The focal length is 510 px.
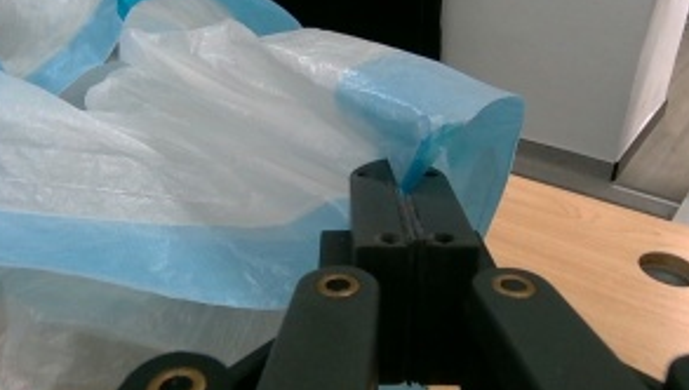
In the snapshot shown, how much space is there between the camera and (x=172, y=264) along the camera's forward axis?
124mm

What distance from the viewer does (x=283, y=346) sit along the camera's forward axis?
0.058 meters

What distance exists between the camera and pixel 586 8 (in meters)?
1.622

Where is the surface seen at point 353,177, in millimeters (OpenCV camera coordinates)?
(2, -4, 108)

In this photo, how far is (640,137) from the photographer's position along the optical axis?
1992 mm

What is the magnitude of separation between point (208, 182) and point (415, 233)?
80 millimetres

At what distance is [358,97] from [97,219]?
0.249ft

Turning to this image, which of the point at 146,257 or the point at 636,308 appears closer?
the point at 146,257

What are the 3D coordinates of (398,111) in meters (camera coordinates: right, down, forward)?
(0.012, -0.019, 0.114)

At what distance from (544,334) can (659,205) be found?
188.3 centimetres

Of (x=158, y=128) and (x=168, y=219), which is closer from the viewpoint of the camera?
(x=168, y=219)

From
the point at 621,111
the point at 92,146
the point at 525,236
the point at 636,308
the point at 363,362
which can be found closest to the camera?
the point at 363,362

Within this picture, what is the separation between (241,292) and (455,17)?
6.443 feet

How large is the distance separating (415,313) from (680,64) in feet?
11.322

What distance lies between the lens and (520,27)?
5.813 feet

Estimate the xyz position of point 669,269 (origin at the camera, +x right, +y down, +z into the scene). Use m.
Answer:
(0.293, 0.067, 0.460)

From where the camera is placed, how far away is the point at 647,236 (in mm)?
501

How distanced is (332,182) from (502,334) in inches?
2.95

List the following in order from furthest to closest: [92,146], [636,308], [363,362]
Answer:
[636,308] → [92,146] → [363,362]

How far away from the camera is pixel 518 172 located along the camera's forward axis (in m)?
1.890

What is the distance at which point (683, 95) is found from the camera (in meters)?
2.461

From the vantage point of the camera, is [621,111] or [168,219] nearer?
[168,219]

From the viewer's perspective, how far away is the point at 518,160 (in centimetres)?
195.8
